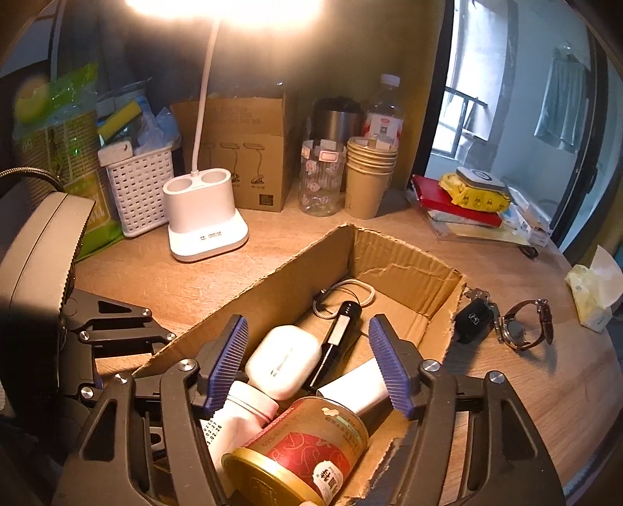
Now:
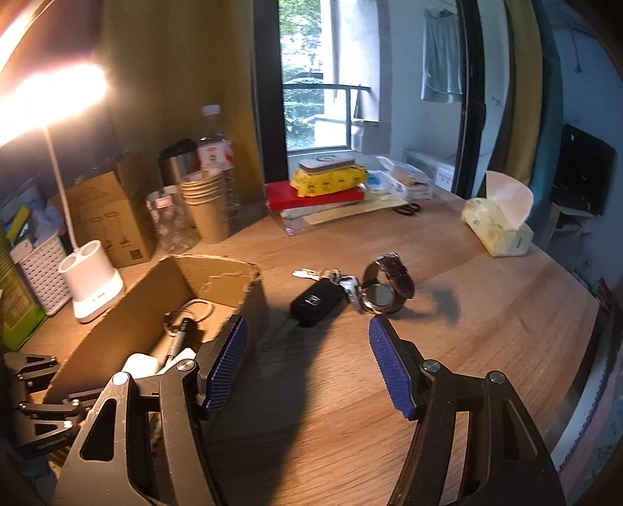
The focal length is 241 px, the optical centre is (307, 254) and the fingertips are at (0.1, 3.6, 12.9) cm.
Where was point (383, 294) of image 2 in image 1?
[514, 329]
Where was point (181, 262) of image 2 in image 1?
[360, 236]
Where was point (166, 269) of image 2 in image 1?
[340, 238]
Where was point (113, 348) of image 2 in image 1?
[255, 319]
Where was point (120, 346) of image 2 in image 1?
[264, 316]
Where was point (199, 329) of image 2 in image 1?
[360, 317]
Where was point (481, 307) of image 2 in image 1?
[568, 367]
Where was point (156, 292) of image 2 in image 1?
[322, 260]
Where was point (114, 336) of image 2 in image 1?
[263, 305]
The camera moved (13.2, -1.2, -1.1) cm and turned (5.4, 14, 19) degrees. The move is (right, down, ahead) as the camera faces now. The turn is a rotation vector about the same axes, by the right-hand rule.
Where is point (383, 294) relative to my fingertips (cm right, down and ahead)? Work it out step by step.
Match in image 1: (514, 329)
Lens distortion: too large to triangulate
Depth: about 26.2 cm
Right of the camera: about 8.7 cm
Down from the camera: about 4.6 cm
Offset = (right, down, depth) - fingertips = (8.7, 4.6, 26.2) - (0.1, 3.6, 12.9) = (8.6, 1.0, 13.3) cm
Would the fingertips close on that exact spot? no
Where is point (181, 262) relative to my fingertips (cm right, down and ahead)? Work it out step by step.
Match in image 1: (360, 236)
Lens distortion: too large to triangulate
Depth: about 24.6 cm
Right of the camera: about -14.4 cm
Down from the camera: about 1.0 cm
Offset = (right, down, depth) - fingertips = (-14.4, 1.0, 24.6) - (0.1, 3.6, 12.9) = (-14.5, -2.6, 11.7) cm
Would the fingertips close on that exact spot? no
